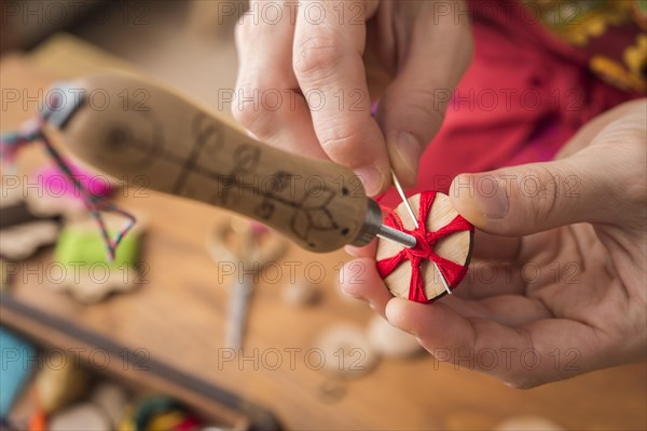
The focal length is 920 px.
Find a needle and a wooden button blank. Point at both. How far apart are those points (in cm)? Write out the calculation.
Needle: at (416, 224), depth ~ 23.6 cm
Wooden button blank: at (441, 247), depth ~ 23.1 cm
Gap in the image plane ~ 0.8 cm
Depth gap = 23.6 - 23.1 = 0.5 cm
Total distance = sqrt(gap in the image plane**2 + depth gap**2) = sqrt(0.8**2 + 0.5**2) = 0.9 cm
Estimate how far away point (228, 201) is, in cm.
20.4
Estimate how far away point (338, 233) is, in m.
0.22
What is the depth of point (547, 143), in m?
0.32
